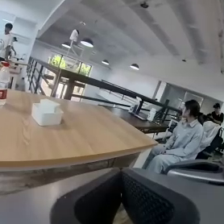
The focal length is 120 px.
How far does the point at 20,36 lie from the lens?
3748 millimetres

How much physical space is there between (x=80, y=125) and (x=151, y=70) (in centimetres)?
580.2

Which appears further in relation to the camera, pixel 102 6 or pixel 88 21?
pixel 88 21

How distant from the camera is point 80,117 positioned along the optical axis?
0.83 metres

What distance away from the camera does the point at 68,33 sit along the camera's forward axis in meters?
5.66

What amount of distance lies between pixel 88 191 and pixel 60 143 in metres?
0.45

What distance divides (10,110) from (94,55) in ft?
20.67

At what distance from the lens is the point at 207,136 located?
4.502 feet

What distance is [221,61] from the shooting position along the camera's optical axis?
10.503 ft

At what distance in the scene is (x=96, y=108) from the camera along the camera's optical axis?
1228 mm

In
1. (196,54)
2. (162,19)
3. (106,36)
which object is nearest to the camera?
(162,19)

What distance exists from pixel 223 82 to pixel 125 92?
501.4 centimetres

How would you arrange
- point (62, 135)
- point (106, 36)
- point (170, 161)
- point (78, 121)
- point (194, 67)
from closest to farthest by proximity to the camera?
1. point (62, 135)
2. point (78, 121)
3. point (170, 161)
4. point (194, 67)
5. point (106, 36)

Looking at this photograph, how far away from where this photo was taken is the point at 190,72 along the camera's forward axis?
4697 mm

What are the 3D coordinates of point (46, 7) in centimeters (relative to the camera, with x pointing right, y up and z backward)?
(-261.1, 397.0, -352.5)

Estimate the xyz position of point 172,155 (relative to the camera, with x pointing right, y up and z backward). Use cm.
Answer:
(63.7, -47.8, -117.5)

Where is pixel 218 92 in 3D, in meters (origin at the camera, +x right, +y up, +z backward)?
(4.437, 0.778, -3.969)

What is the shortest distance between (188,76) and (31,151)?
19.669ft

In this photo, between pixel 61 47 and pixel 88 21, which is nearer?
pixel 88 21

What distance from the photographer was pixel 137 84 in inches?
232.11

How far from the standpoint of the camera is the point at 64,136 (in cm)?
53.0

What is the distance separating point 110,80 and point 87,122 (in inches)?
221.66

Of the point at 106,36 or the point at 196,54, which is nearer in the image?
the point at 196,54
